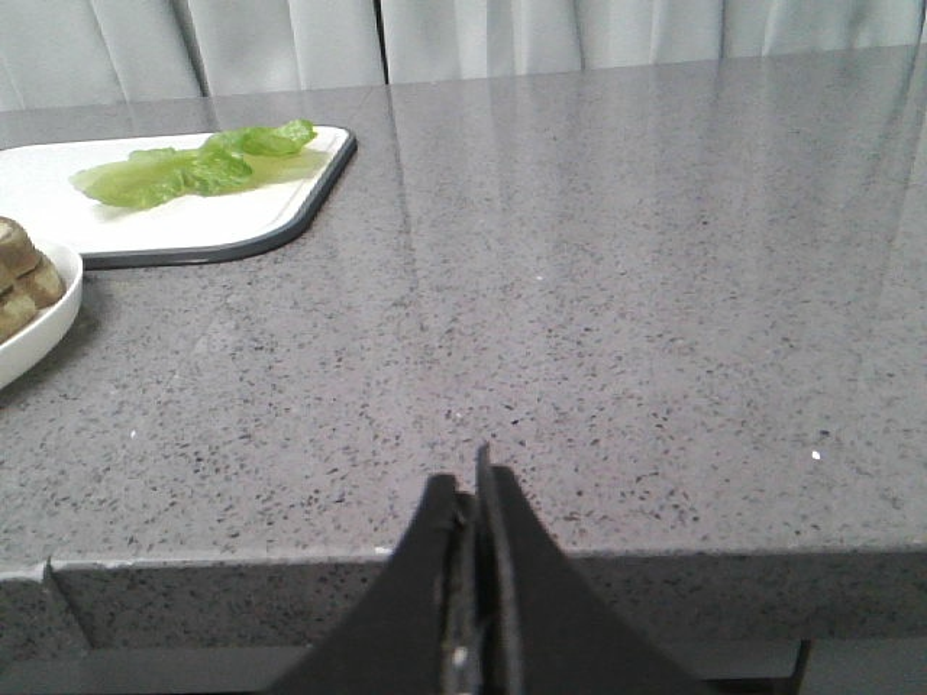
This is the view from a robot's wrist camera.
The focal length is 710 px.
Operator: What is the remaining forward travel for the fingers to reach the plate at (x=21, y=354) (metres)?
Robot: 0.165 m
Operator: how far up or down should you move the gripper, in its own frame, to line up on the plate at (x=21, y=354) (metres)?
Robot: down 0.038 m
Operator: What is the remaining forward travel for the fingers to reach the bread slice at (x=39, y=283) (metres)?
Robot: 0.221 m
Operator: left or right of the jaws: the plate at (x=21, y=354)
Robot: left
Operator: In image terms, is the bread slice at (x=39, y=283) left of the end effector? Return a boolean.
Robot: true
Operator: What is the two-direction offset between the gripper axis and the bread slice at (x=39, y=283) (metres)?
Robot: left 0.199 m, down 0.025 m
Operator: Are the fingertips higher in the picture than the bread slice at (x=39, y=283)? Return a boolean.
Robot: false
